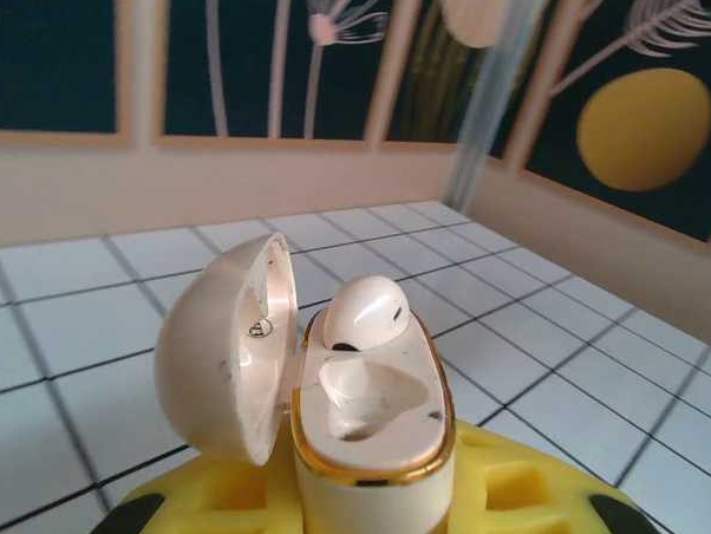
the spot at pixel [574, 123] depth estimate (inches)	30.1
the spot at pixel [482, 437] distance from lens (inches)	3.0
the spot at pixel [261, 350]/the spot at pixel [660, 27] farther from lens	spot at pixel [660, 27]
